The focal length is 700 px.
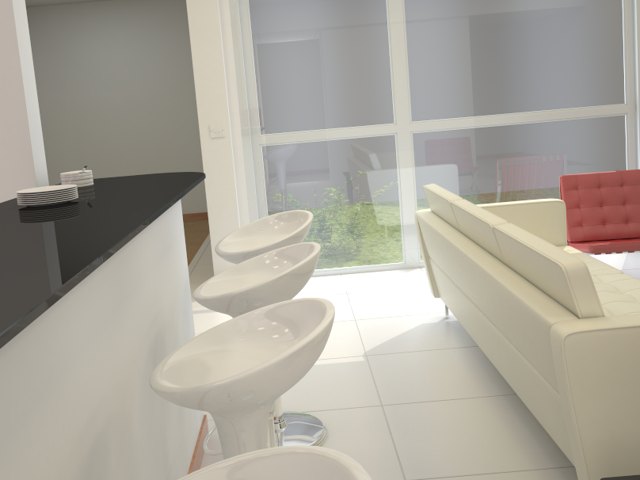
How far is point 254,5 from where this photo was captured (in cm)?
575

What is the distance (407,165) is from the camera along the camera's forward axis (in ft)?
19.8

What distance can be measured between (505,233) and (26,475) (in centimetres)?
205

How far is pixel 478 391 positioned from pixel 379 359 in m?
0.70

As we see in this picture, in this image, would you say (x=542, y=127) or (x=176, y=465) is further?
(x=542, y=127)

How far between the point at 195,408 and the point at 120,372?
18.9 inches

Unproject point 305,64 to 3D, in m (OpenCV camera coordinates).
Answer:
(-0.12, -1.48, 5.86)

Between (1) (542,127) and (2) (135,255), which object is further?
(1) (542,127)

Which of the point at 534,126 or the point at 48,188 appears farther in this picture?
the point at 534,126

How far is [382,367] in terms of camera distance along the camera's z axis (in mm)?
3984

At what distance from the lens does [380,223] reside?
242 inches

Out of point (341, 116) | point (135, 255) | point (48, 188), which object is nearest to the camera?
point (135, 255)

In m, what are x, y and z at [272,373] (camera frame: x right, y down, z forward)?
(-0.10, 0.27, 1.45)

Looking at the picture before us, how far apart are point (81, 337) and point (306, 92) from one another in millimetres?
4565

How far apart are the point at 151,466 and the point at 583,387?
1348 millimetres

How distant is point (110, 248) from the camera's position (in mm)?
1510

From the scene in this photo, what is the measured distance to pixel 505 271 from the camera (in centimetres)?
292

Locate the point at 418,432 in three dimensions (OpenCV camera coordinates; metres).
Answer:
(0.44, 0.86, 3.20)

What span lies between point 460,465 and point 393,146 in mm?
3553

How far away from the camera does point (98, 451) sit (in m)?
1.67

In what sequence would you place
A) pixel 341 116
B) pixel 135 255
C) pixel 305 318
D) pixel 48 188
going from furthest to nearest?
pixel 341 116, pixel 48 188, pixel 135 255, pixel 305 318

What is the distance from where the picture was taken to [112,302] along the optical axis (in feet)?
6.19

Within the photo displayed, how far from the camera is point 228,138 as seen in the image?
5787 mm
